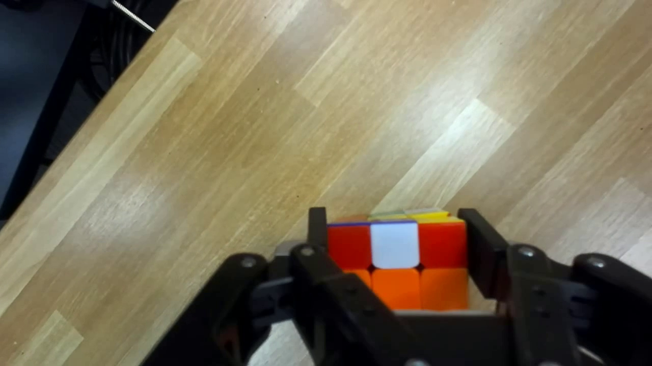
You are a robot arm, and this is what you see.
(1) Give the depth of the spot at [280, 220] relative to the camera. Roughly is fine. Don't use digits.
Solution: two hundred nine millimetres
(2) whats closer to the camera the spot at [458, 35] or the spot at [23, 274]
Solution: the spot at [458, 35]
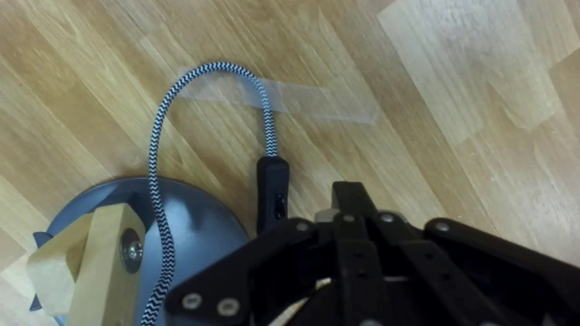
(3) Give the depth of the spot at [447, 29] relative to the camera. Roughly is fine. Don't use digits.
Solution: two hundred eleven millimetres
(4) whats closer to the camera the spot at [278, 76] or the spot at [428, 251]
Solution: the spot at [428, 251]
